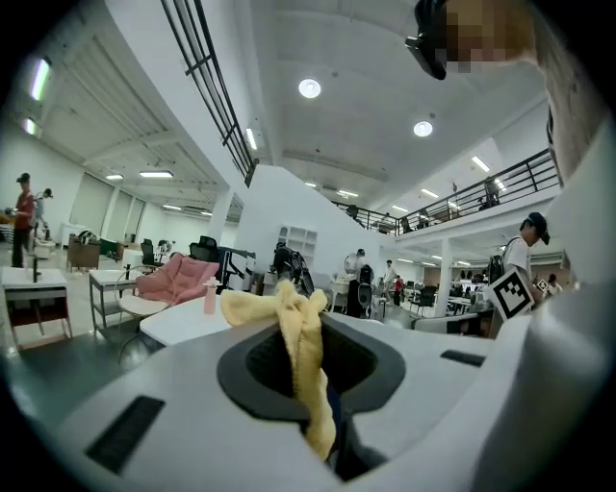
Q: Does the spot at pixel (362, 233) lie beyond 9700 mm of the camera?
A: Nope
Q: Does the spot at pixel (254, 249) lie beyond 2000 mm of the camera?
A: Yep
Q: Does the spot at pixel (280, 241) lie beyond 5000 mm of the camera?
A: Nope
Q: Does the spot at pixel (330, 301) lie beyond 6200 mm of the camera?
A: Nope
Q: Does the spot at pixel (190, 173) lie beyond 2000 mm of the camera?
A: Yep
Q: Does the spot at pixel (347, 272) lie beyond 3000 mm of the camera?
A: Yep
